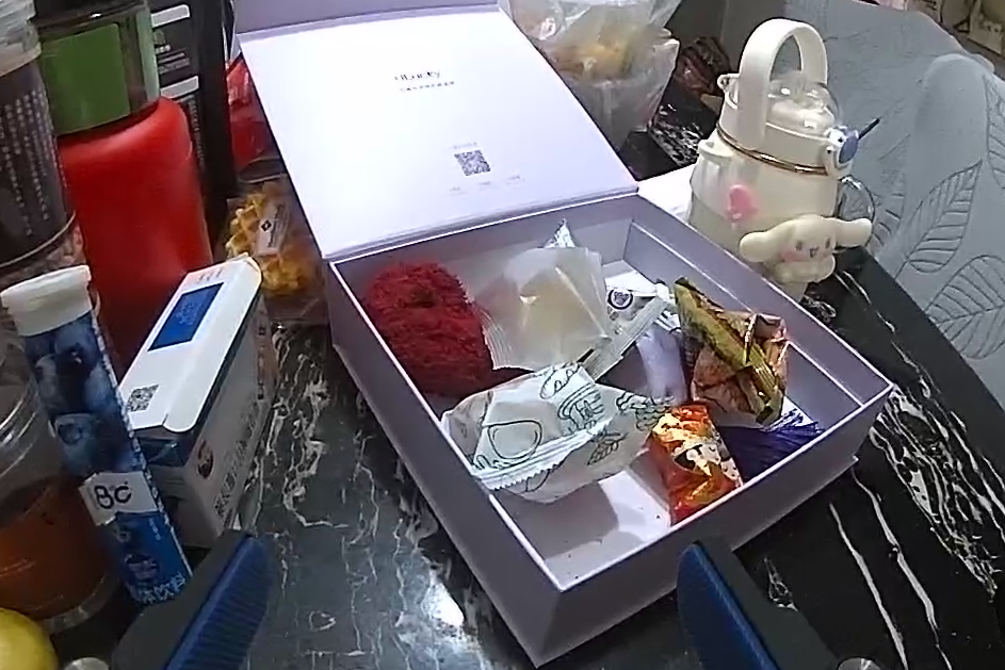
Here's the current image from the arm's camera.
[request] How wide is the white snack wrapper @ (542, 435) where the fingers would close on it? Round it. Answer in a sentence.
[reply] The white snack wrapper @ (542, 435) measures 5 centimeters across.
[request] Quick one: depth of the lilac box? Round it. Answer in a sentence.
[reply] The photo places the lilac box at a depth of 40 centimeters.
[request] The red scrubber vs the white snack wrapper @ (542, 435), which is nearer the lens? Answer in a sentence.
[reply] Looking at the red scrubber and the white snack wrapper @ (542, 435), what sits nearer the lens is the white snack wrapper.
